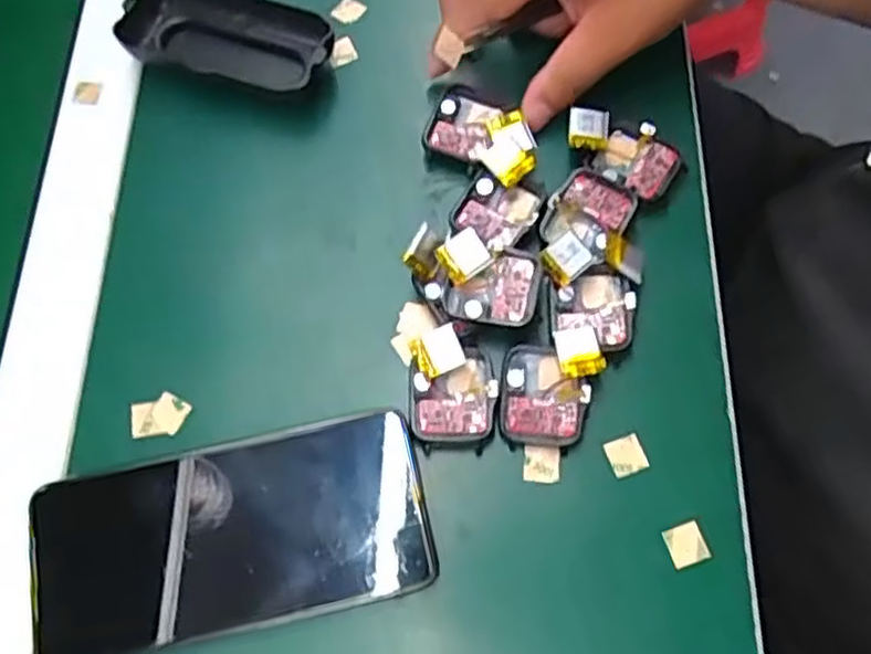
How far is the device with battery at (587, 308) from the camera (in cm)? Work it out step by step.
Edge pixels: (549, 306), (637, 306)
Physical size ≈ 4.0 cm
Apparent size = 637 - 549 = 88 px
Focal length ≈ 780 px
Depth = focal length × physical size / apparent size = 780 × 4.0 / 88 = 35.5 cm
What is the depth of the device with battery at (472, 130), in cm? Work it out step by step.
Edge pixels: (432, 114), (536, 161)
Physical size ≈ 5.7 cm
Apparent size = √((536 - 432)² + (161 - 114)²) = 114 px
Depth = focal length × physical size / apparent size = 780 × 5.7 / 114 = 39.0 cm
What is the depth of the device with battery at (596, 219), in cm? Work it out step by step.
Edge pixels: (577, 168), (576, 278)
Physical size ≈ 5.2 cm
Apparent size = √((577 - 576)² + (278 - 168)²) = 110 px
Depth = focal length × physical size / apparent size = 780 × 5.2 / 110 = 36.9 cm
